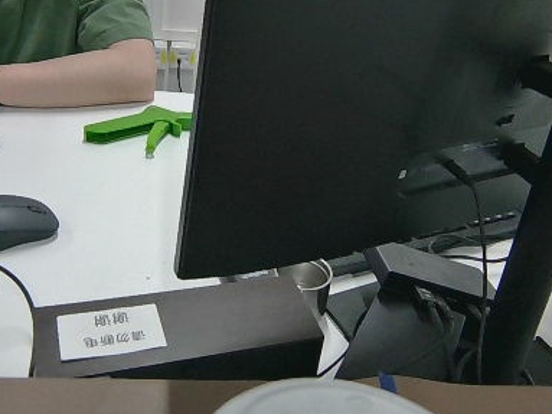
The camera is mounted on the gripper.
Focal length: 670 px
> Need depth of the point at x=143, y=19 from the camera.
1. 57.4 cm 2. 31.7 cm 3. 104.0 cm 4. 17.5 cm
3
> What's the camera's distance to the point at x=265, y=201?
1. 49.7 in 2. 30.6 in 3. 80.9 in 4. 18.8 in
4
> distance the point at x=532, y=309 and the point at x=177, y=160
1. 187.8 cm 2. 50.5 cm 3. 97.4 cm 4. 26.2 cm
2
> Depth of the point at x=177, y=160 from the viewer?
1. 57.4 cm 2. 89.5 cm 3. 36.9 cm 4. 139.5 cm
2
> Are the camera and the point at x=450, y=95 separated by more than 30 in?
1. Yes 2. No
2
